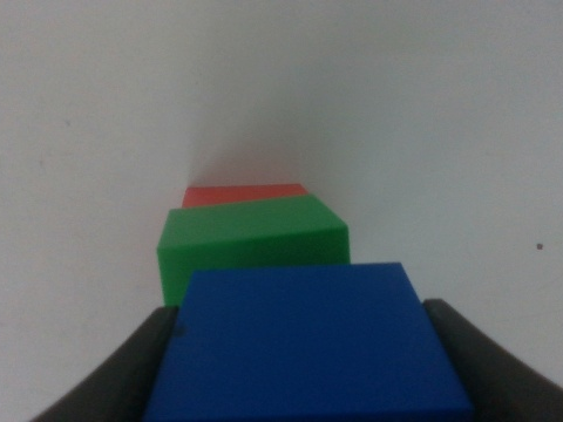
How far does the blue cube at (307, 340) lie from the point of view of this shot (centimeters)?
Approximately 10.1 centimeters.
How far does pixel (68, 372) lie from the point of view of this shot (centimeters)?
Approximately 23.6 centimeters.
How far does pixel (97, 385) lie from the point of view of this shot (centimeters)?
Approximately 8.6 centimeters.
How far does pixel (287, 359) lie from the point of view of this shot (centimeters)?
Approximately 9.5 centimeters.
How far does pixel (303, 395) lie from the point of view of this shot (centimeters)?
Approximately 8.7 centimeters.
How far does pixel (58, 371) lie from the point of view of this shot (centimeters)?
Approximately 23.6 centimeters.
